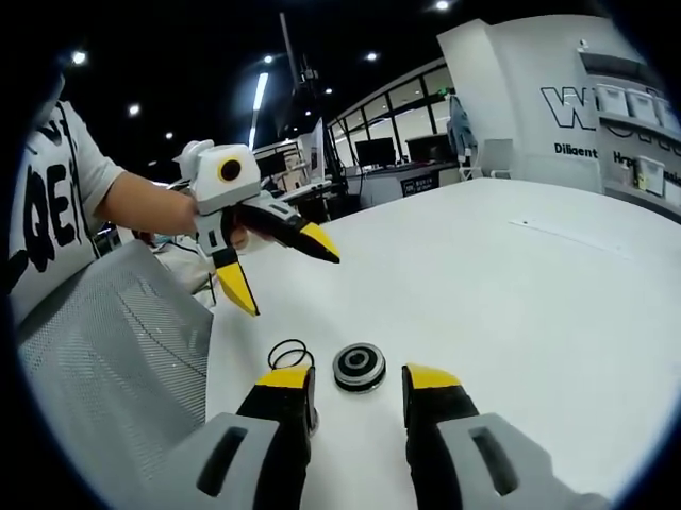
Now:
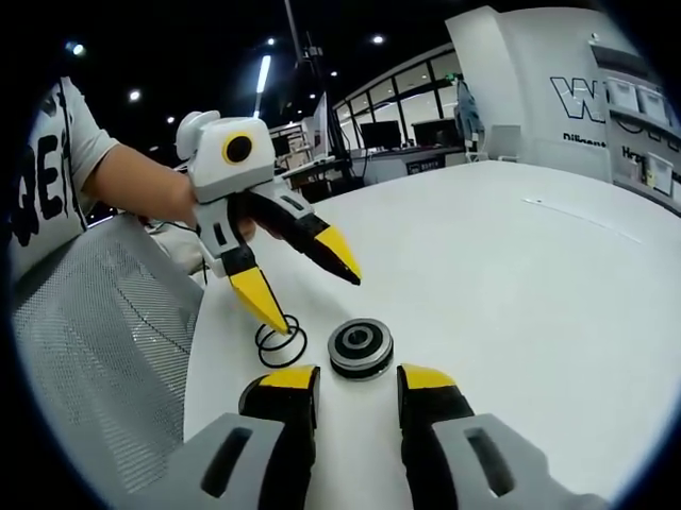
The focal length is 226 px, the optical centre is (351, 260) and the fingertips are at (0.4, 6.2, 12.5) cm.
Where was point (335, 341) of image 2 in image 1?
[338, 362]
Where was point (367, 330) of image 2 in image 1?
[364, 353]
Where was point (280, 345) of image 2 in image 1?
[290, 365]
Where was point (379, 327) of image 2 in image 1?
[374, 351]
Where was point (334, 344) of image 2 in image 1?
[338, 364]
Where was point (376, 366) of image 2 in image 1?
[372, 381]
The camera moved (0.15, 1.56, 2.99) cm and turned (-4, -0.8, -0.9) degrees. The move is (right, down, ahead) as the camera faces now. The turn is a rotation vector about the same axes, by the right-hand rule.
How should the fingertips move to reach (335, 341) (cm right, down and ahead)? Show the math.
Match in image 1: (338, 362)
Lens distortion: small
With the camera's turn undone = (338, 362) rotated by (4, 0.8, 0.9) degrees = (340, 343)
Shift in x = 340 - 335 = 5 px, too small to triangulate
Depth by eye ≈ 14.4 cm
Right of the camera ≈ -1.1 cm
Down from the camera ≈ 5.4 cm
Offset = (right, down, depth) - fingertips = (-1.1, 5.4, 14.4) - (0.4, 6.2, 12.5) = (-1.5, -0.8, 1.9) cm
Between the fingers? no
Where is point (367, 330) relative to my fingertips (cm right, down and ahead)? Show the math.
Match in image 1: (364, 353)
Lens distortion: small
With the camera's turn undone = (364, 353) rotated by (4, 0.8, 0.9) degrees = (365, 335)
Shift in y = 335 - 330 = 5 px, too small to triangulate
Depth by eye ≈ 14.5 cm
Right of the camera ≈ 1.1 cm
Down from the camera ≈ 4.7 cm
Offset = (right, down, depth) - fingertips = (1.1, 4.7, 14.5) - (0.4, 6.2, 12.5) = (0.7, -1.5, 2.0) cm
Between the fingers? no
